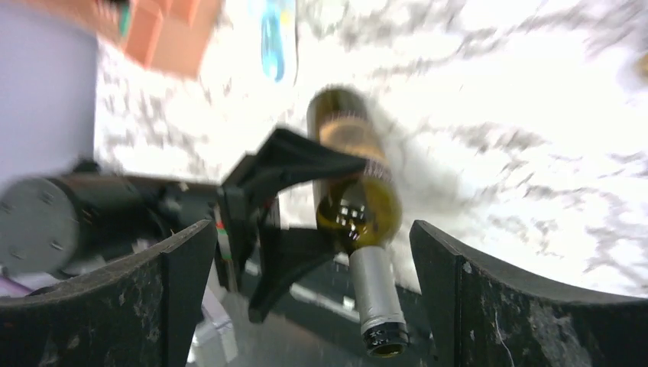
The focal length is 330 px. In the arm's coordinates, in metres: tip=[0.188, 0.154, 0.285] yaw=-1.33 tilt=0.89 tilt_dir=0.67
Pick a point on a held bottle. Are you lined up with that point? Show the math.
Held bottle: at (355, 183)
Where the gripper would land if lowered vertically: (398, 195)
Offset right in the image ≈ -0.029 m
Offset up in the image ≈ 0.010 m
Image right, in the arm's axes = (cos(yaw), sin(yaw)) = (cos(-1.33), sin(-1.33)) = (0.238, -0.971)
Image up, in the arm's axes = (-sin(yaw), cos(yaw)) = (0.971, 0.238)
Move = offset right × image right + offset up × image up = -0.029 × (0.238, -0.971) + 0.010 × (0.971, 0.238) = (0.003, 0.031) m
New position = tip + move = (0.188, 0.154) + (0.003, 0.031) = (0.191, 0.185) m
Distance to move = √(0.003² + 0.031²) = 0.031 m
Lined up (within 0.02 m)? 0.031 ≥ 0.02, so no
